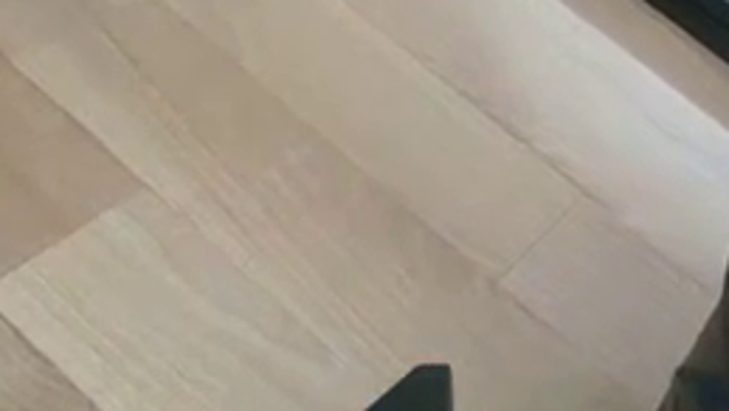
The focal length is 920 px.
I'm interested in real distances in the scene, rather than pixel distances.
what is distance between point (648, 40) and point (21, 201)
214 mm.
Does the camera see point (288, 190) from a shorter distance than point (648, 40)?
Yes.
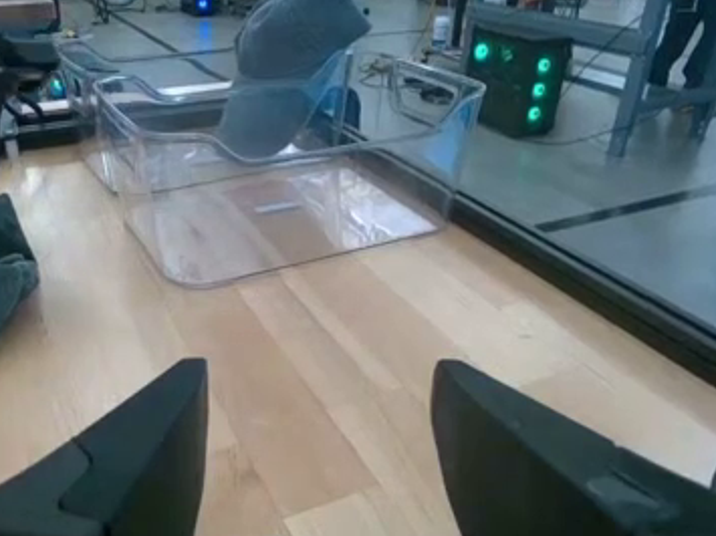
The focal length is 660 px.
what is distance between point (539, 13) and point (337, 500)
3734 mm.
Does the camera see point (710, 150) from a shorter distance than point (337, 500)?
No.
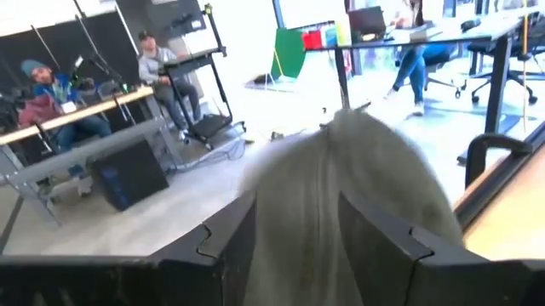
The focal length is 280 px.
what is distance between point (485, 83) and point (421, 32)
1412 mm.
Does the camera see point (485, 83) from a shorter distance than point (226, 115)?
Yes.
